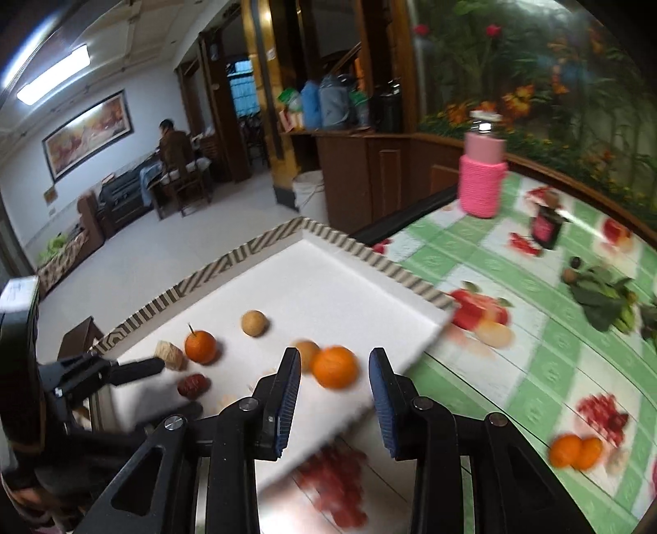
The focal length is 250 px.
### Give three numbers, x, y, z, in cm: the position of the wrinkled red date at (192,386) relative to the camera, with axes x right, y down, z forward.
(-11.8, 8.1, 18.4)

